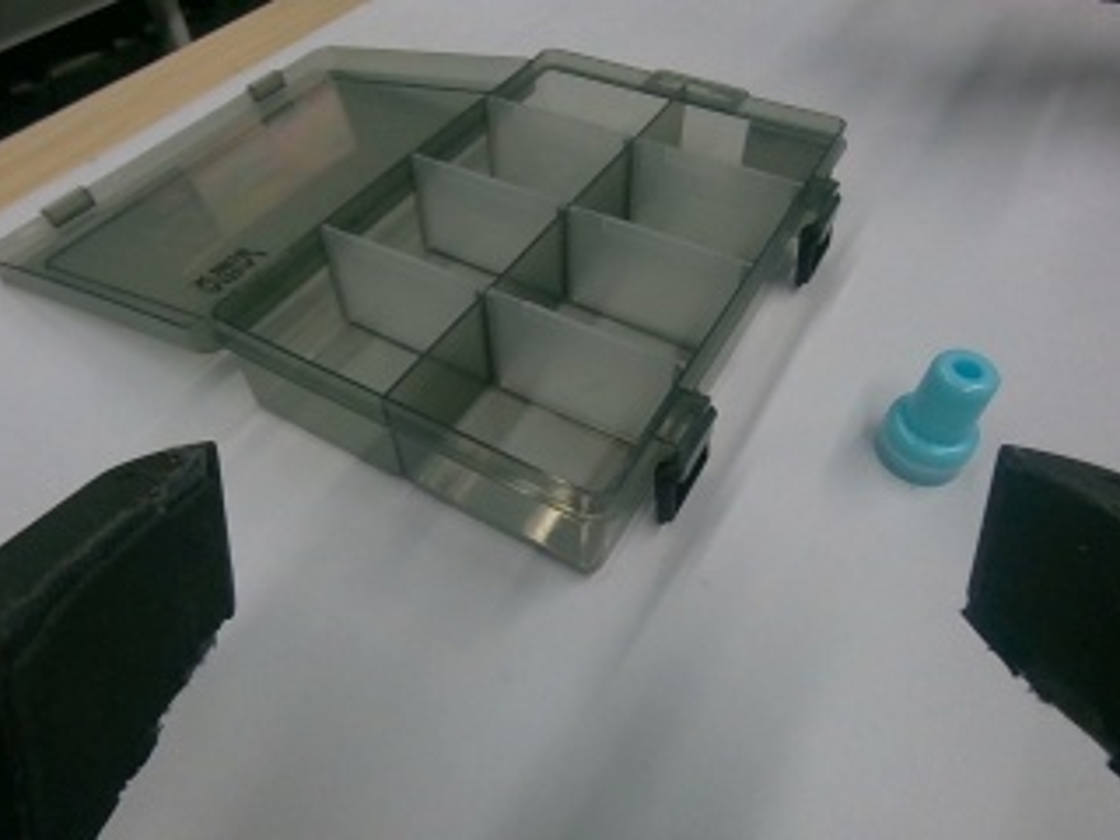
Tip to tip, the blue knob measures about 4.0 cm.
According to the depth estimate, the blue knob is 21.5 cm from the camera.
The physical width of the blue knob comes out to 2.4 cm.
